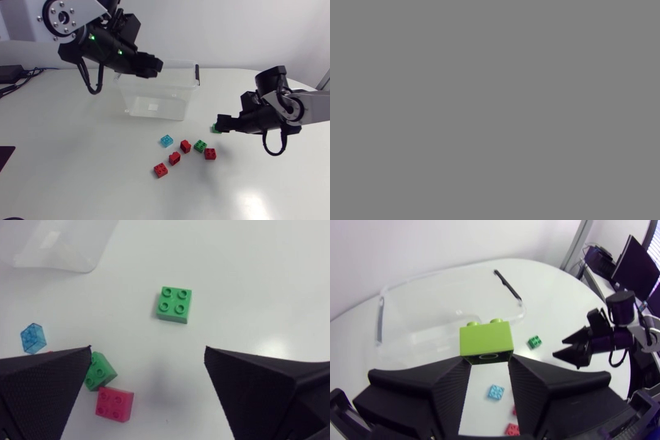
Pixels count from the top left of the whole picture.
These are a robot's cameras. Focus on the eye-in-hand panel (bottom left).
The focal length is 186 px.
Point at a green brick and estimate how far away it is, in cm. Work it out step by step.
Pixel: (175, 303)
Opposite edges: (170, 321), (175, 288)
Size in pixels = √((175 − 170)² + (321 − 288)²) = 33 px
Actual size ≈ 3.4 cm
Depth = focal length × actual size / size in pixels = 186 × 3.4 / 33 = 19.2 cm
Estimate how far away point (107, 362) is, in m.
0.19
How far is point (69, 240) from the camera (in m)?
0.29
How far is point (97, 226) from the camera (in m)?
0.29
